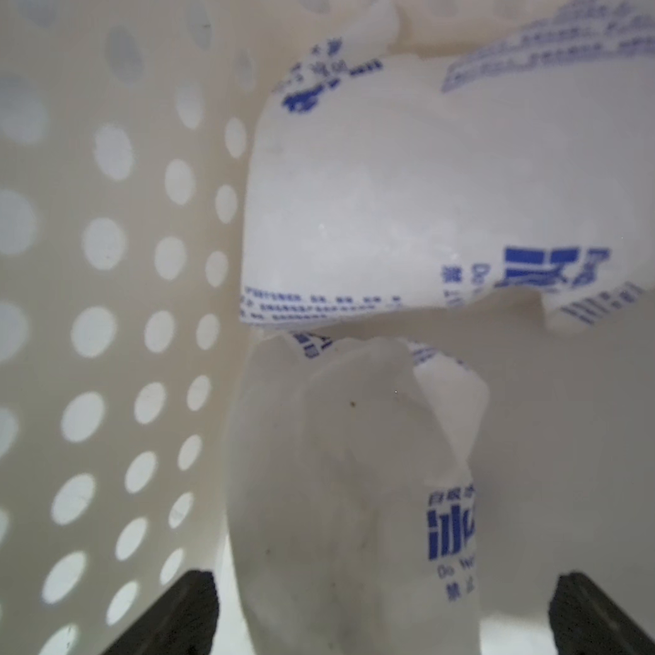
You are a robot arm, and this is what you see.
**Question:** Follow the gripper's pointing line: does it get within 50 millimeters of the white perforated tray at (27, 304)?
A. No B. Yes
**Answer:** A

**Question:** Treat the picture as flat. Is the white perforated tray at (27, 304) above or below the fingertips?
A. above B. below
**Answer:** A

